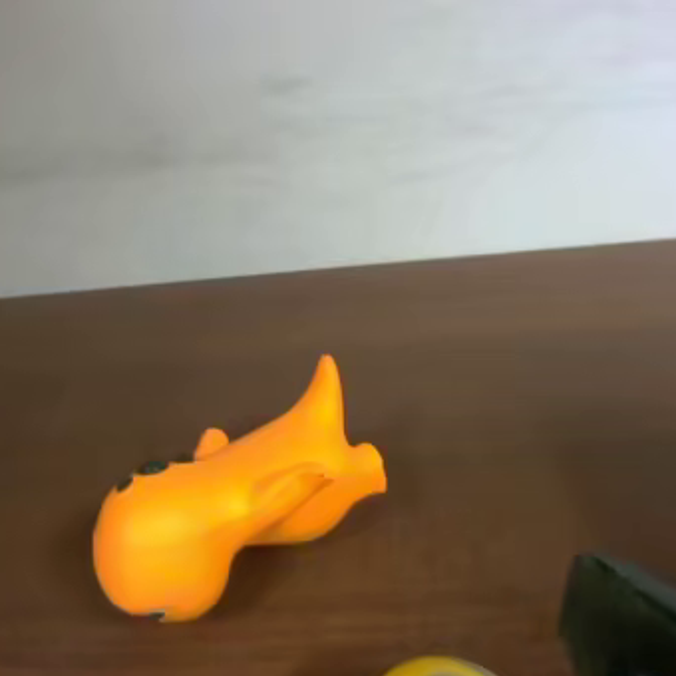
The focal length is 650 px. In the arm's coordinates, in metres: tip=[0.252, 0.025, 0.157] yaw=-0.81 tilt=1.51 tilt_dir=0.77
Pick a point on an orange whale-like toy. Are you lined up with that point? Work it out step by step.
Orange whale-like toy: at (267, 488)
Going straight down, the gripper lands: below the picture
Gap right in the picture ≈ -0.012 m
Gap up in the picture ≈ 0.152 m
Picture right, in the arm's axes = (cos(yaw), sin(yaw)) = (cos(-0.81), sin(-0.81)) = (0.689, -0.724)
Picture up, in the arm's axes = (-sin(yaw), cos(yaw)) = (0.724, 0.689)
Move = gap right × picture right + gap up × picture up = -0.012 × (0.689, -0.724) + 0.152 × (0.724, 0.689) = (0.102, 0.113) m
Goal = tip + move = (0.252, 0.025) + (0.102, 0.113) = (0.354, 0.138) m
Distance to move = √(0.102² + 0.113²) = 0.152 m
Lined up (within 0.02 m)? 0.152 ≥ 0.02, so no
